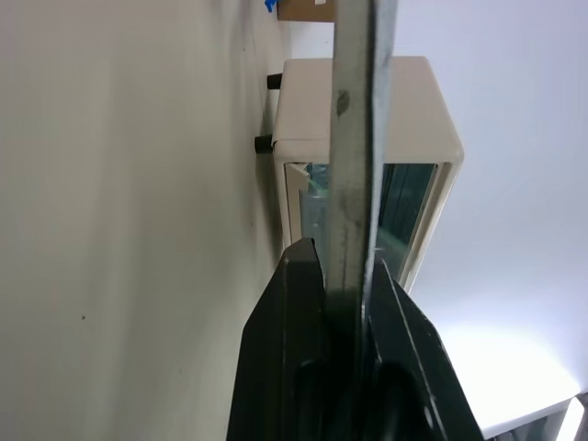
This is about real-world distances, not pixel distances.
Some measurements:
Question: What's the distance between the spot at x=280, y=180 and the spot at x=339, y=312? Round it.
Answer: 22 cm.

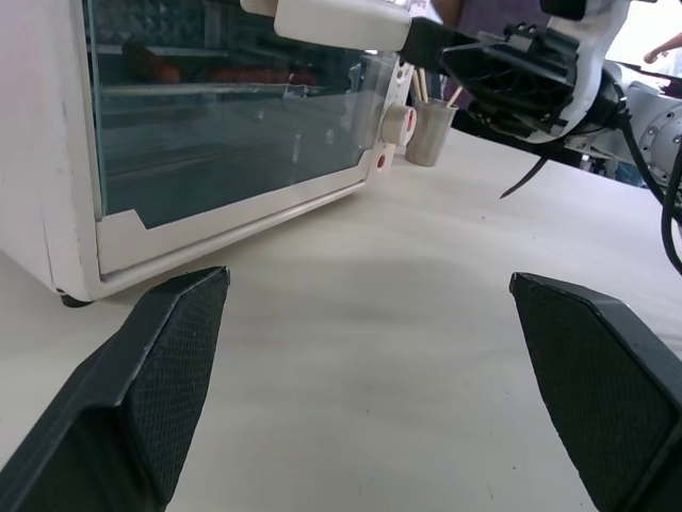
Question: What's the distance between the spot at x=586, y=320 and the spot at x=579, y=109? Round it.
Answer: 22 cm.

